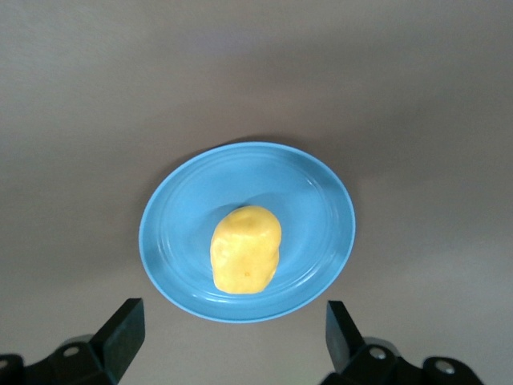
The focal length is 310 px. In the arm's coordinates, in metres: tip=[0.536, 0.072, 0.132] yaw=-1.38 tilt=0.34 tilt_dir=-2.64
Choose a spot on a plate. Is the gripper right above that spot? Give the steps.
Plate: pixel (275, 176)
Going straight down, the gripper lands at: (228, 197)
Gap right in the image ≈ 0.042 m
Gap up in the image ≈ 0.018 m
Image right, in the arm's axes = (cos(yaw), sin(yaw)) = (cos(-1.38), sin(-1.38)) = (0.190, -0.982)
Image up, in the arm's axes = (-sin(yaw), cos(yaw)) = (0.982, 0.190)
Move = gap right × image right + gap up × image up = 0.042 × (0.190, -0.982) + 0.018 × (0.982, 0.190) = (0.026, -0.038) m
Target = tip + move = (0.536, 0.072) + (0.026, -0.038) = (0.562, 0.034) m
Length of the move = √(0.026² + (-0.038)²) = 0.046 m
Lined up (within 0.02 m)? 0.046 ≥ 0.02, so no
